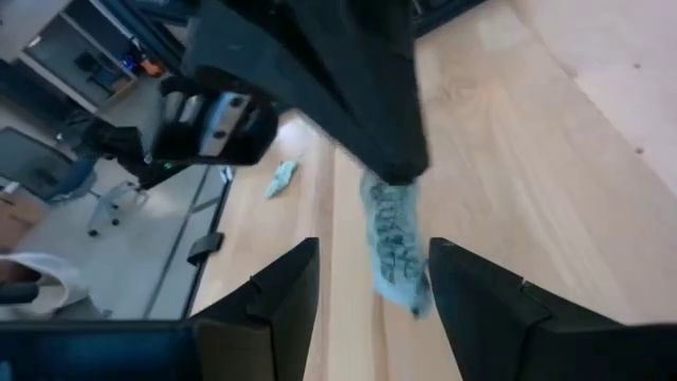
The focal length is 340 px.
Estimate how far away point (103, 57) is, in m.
4.233
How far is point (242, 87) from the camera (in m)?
0.115
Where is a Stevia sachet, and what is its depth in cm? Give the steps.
Location: (392, 235)
Opposite edges: (371, 246), (419, 239)
Size in the image = sqrt((419 - 371)^2 + (246 - 239)^2) = 49 px
Physical size: about 1.5 cm
Depth = focal length * physical size / size in the image = 340 * 1.5 / 49 = 10.4 cm
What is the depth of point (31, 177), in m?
2.959
